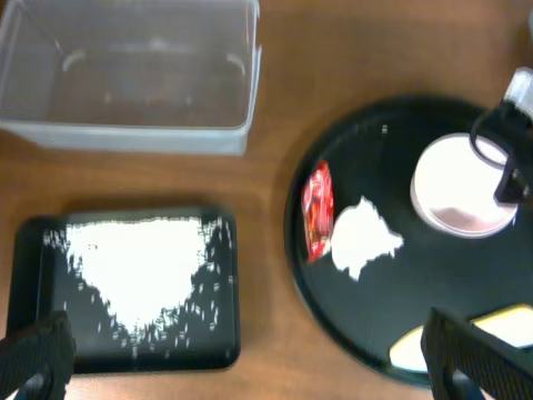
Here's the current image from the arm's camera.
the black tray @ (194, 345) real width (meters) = 0.266
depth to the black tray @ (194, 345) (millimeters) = 430
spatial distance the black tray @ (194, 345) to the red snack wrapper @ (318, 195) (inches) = 9.1
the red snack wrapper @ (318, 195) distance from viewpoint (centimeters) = 43.3
